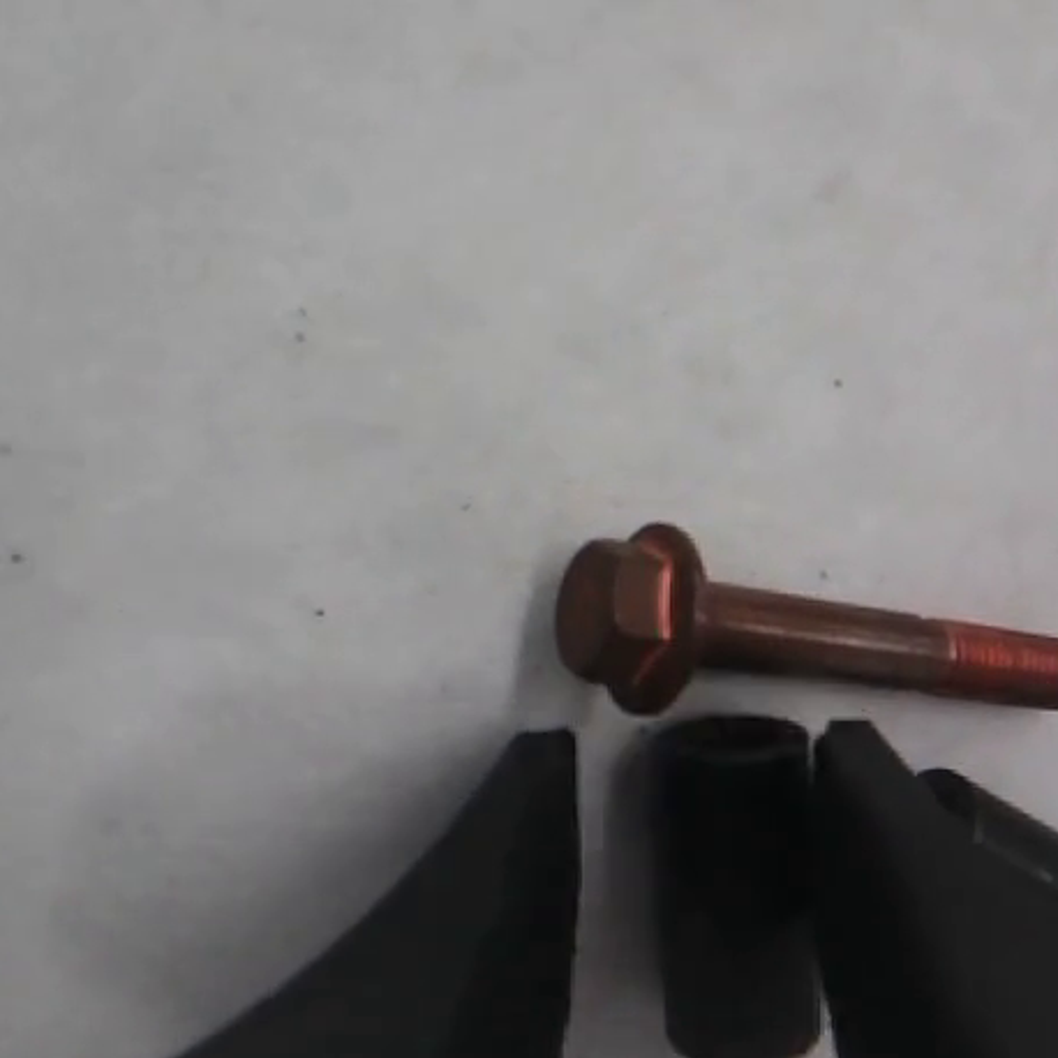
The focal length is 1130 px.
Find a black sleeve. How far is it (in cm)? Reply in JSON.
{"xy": [735, 888], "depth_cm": 11.5}
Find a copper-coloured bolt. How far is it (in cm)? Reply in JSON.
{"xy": [828, 641], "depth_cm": 12.9}
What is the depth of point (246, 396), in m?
0.112
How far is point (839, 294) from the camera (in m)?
0.138
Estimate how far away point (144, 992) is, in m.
0.110
